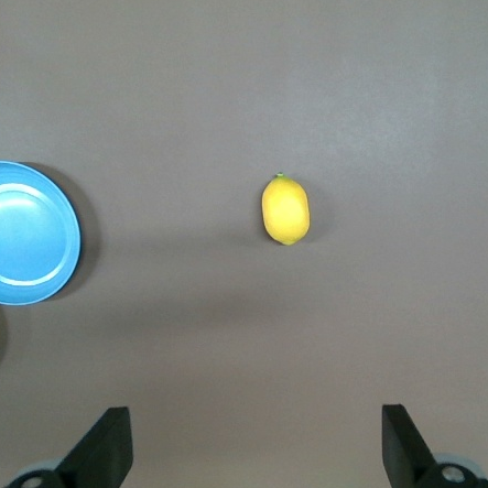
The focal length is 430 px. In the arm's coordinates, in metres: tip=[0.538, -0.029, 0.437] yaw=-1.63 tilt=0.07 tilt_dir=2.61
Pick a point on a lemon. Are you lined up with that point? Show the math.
Lemon: at (284, 199)
Spot straight below the gripper: (284, 243)
Offset right in the image ≈ 0.001 m
Offset up in the image ≈ 0.063 m
Image right, in the arm's axes = (cos(yaw), sin(yaw)) = (cos(-1.63), sin(-1.63)) = (-0.059, -0.998)
Image up, in the arm's axes = (-sin(yaw), cos(yaw)) = (0.998, -0.059)
Move = offset right × image right + offset up × image up = 0.001 × (-0.059, -0.998) + 0.063 × (0.998, -0.059) = (0.063, -0.005) m
New position = tip + move = (0.538, -0.029) + (0.063, -0.005) = (0.601, -0.034) m
Length of the move = √(0.063² + (-0.005)²) = 0.063 m
Lined up (within 0.02 m)? 0.063 ≥ 0.02, so no
